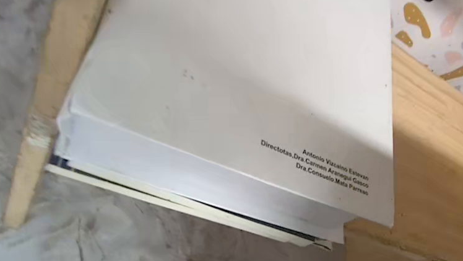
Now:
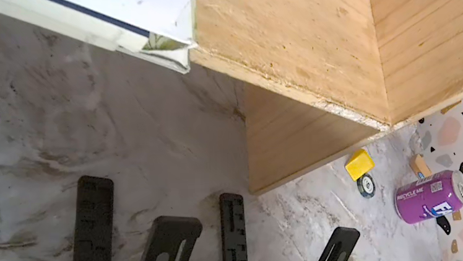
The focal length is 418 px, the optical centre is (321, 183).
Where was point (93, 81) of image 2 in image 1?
hidden
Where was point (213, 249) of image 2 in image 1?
out of view
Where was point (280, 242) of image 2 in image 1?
out of view
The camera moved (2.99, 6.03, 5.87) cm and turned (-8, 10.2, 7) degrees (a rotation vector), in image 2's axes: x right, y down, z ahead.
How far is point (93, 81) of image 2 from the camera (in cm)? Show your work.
Same point in image 1: hidden, so can't triangulate
Depth by eye ≈ 40.7 cm
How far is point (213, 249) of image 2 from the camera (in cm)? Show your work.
Same point in image 1: out of view, so can't triangulate
Depth by eye ≈ 45.1 cm
